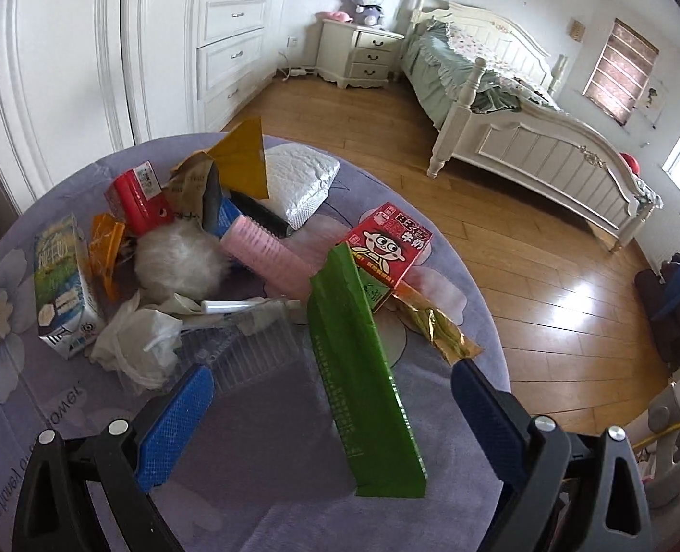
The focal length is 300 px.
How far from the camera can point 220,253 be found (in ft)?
0.599

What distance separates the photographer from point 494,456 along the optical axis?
0.229ft

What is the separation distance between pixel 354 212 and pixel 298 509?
252mm

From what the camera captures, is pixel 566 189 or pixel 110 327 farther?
pixel 566 189

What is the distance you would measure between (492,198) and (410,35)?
2.093m

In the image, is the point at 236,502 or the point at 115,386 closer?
the point at 236,502

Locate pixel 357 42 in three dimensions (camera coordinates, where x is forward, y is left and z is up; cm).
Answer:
(180.6, -15.6, 185.5)

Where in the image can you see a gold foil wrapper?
(440, 330)

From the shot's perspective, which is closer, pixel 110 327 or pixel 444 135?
pixel 110 327

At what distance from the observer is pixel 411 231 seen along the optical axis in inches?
8.71

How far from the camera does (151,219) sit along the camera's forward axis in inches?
6.79

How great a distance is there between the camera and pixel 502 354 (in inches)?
8.64

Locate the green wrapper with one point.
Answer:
(363, 380)

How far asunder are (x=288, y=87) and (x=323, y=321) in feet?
7.613

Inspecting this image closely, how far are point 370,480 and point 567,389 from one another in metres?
1.159

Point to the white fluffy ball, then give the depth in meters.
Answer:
(176, 262), 0.164 meters

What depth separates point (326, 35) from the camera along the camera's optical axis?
1.884 meters

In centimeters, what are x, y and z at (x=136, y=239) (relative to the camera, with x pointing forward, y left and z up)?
(18.0, 15.0, 2.8)

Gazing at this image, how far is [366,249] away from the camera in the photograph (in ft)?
0.641

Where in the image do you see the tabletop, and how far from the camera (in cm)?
(253, 500), 13.1 cm

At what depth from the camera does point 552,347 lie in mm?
937

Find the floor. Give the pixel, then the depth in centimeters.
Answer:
(507, 270), 113.5 centimeters
